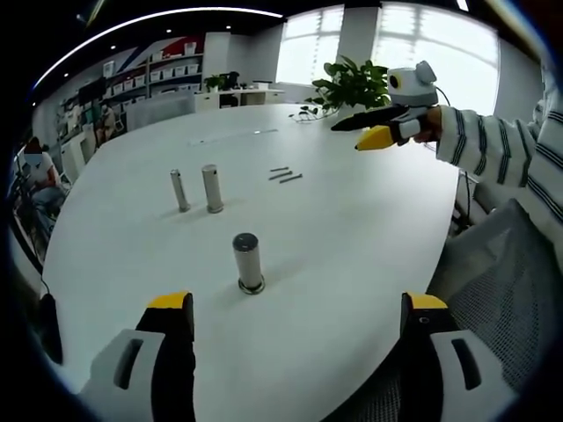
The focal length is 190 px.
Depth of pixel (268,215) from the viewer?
Somewhere near 25.3 cm.

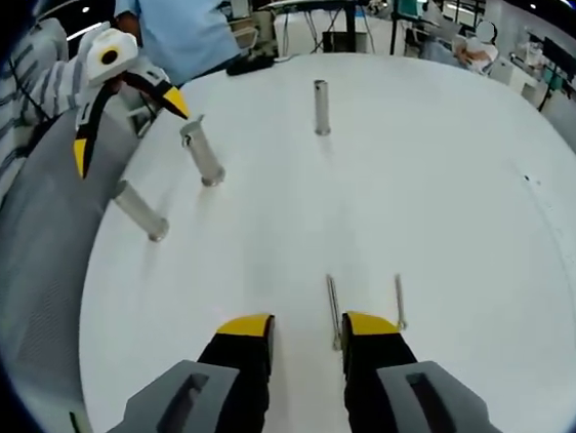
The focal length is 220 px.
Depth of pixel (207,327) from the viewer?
Somewhere near 13.2 cm.

